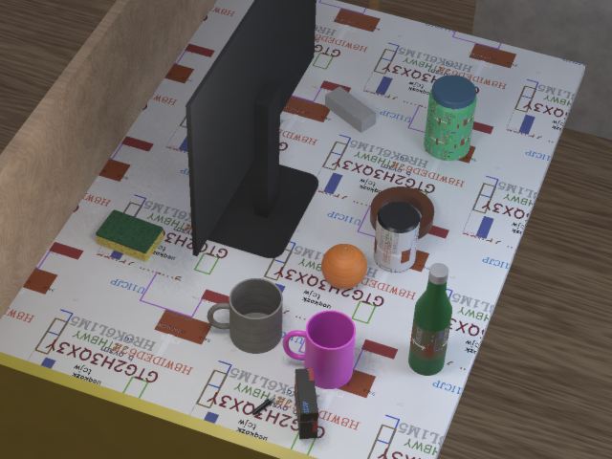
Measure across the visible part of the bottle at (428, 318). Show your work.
Physical size: about 5.9 cm
Opposite edges: (413, 316), (450, 322)
Apparent size = sqrt((450 - 413)^2 + (322 - 316)^2) = 37 px
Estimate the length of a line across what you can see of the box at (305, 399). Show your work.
Physical size: about 11.0 cm
Opposite edges: (302, 368), (310, 438)
Apparent size = sqrt((310 - 302)^2 + (438 - 368)^2) = 70 px
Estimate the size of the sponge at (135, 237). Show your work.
Physical size: about 10.6 cm
Opposite edges: (102, 225), (157, 245)
Apparent size = sqrt((157 - 102)^2 + (245 - 225)^2) = 59 px
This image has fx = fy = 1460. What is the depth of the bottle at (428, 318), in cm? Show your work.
Depth = focal length * physical size / apparent size = 1460 * 5.9 / 37 = 232.8 cm
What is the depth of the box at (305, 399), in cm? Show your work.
Depth = focal length * physical size / apparent size = 1460 * 11.0 / 70 = 229.4 cm
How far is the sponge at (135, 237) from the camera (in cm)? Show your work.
Depth = focal length * physical size / apparent size = 1460 * 10.6 / 59 = 262.3 cm
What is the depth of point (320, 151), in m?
2.756
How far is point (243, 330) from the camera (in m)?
2.389
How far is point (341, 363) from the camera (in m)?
2.339
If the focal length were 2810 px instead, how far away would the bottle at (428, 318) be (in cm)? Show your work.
Depth = focal length * physical size / apparent size = 2810 * 5.9 / 37 = 448.1 cm
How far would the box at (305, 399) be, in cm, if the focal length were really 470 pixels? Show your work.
Depth = focal length * physical size / apparent size = 470 * 11.0 / 70 = 73.9 cm
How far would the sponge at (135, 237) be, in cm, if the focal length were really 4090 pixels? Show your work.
Depth = focal length * physical size / apparent size = 4090 * 10.6 / 59 = 734.8 cm
